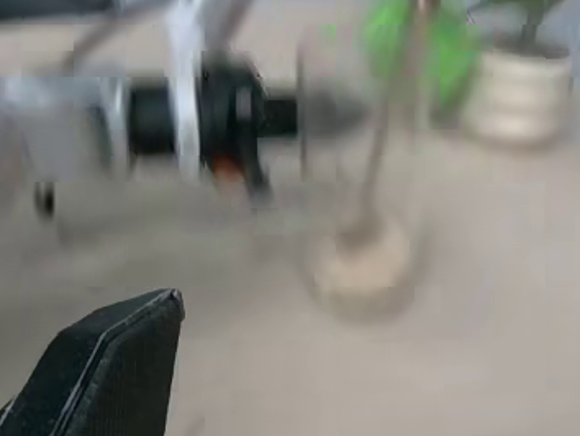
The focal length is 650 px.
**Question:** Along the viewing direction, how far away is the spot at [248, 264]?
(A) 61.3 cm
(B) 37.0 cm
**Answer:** B

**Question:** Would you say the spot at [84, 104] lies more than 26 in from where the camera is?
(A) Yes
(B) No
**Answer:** B

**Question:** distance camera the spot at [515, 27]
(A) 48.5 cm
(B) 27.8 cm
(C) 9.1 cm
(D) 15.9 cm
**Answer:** A

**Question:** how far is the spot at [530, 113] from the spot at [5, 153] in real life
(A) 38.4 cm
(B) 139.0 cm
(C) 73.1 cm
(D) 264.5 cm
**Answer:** A

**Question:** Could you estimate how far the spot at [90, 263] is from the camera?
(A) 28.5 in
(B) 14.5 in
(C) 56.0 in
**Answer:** B

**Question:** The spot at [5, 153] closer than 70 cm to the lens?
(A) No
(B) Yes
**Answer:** B

